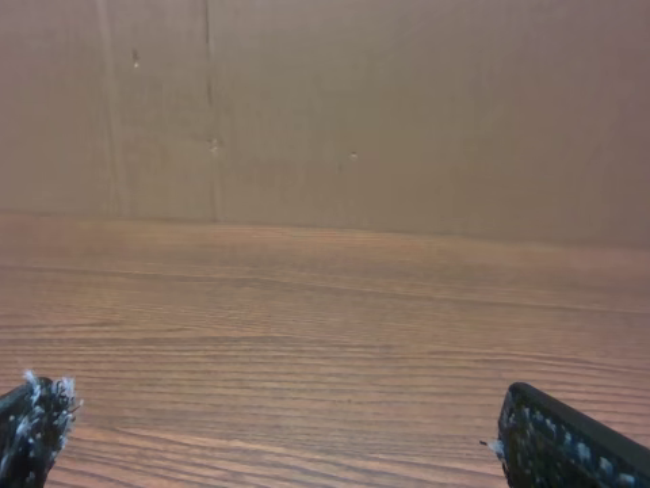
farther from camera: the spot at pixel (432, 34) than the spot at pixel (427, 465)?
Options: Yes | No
Yes
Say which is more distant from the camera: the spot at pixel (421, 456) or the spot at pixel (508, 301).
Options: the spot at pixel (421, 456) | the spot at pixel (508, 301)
the spot at pixel (508, 301)
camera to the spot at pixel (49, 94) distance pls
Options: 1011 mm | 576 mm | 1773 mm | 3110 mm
576 mm
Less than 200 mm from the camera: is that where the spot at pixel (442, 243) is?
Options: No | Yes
No
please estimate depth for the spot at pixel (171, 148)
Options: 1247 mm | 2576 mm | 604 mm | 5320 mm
604 mm
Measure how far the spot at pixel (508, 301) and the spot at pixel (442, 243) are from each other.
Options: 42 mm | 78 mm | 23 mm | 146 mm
146 mm
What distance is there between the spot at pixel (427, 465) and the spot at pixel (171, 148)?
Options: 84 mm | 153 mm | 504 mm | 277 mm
504 mm
